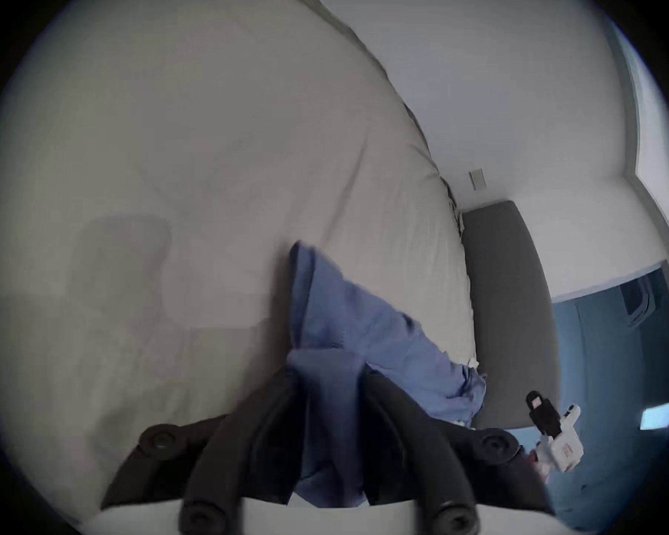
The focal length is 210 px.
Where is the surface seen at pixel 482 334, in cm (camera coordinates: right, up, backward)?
(80.8, -36.0, -92.5)

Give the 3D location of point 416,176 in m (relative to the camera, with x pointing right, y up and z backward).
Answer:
(0.209, 0.234, -0.483)

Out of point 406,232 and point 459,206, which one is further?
point 459,206

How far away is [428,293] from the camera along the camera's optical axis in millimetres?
354

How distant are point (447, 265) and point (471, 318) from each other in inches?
24.64

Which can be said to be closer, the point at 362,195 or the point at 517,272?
the point at 362,195

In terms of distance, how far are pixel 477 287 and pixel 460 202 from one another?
0.714 meters

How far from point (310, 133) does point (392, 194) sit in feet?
0.566

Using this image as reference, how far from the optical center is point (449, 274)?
1.843 feet

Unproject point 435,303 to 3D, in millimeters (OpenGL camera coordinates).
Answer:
(201, -70, -385)

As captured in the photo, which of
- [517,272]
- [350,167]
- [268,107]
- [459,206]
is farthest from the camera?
[459,206]

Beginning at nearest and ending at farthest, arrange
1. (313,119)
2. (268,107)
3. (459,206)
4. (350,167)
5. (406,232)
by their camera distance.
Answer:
(268,107) → (313,119) → (350,167) → (406,232) → (459,206)

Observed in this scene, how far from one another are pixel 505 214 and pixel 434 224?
1199 mm

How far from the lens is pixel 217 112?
0.323ft

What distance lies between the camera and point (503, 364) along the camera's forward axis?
760 mm

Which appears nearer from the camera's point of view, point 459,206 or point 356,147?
point 356,147

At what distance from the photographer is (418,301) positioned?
11.87 inches

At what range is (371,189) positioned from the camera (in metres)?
0.247

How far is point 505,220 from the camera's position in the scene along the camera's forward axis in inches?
45.33

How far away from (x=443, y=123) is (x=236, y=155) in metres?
1.377

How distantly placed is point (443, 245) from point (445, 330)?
27.1 centimetres

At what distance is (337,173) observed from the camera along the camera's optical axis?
0.194m

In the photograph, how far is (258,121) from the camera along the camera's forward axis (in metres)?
0.124
